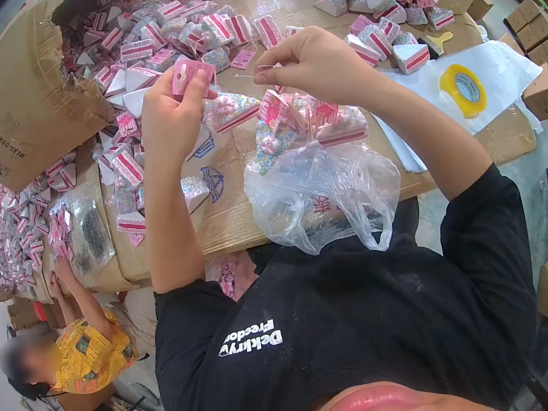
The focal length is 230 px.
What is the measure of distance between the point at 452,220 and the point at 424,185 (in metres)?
0.20

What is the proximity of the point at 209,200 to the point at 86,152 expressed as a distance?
0.58 metres

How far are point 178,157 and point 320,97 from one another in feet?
0.54

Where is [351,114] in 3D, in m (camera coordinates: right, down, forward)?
(0.125, -0.150, 0.331)

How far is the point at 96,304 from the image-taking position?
1.874ft

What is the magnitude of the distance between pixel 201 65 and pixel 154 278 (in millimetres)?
316

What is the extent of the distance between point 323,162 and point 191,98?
0.718ft

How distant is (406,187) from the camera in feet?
1.42

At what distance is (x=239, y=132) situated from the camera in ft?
1.58

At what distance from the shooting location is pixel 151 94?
0.20m

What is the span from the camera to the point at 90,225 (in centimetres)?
57.2

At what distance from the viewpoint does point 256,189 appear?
38.3 centimetres

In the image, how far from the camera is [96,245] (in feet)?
1.87

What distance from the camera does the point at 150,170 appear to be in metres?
0.23

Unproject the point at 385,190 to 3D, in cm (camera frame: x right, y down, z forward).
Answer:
(20.9, -3.1, 38.8)

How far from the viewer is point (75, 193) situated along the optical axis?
24.15 inches

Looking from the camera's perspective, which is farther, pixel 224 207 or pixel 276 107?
pixel 224 207

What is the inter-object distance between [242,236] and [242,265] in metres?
0.48

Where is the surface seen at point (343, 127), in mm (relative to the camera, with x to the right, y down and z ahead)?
(111, -128, 338)
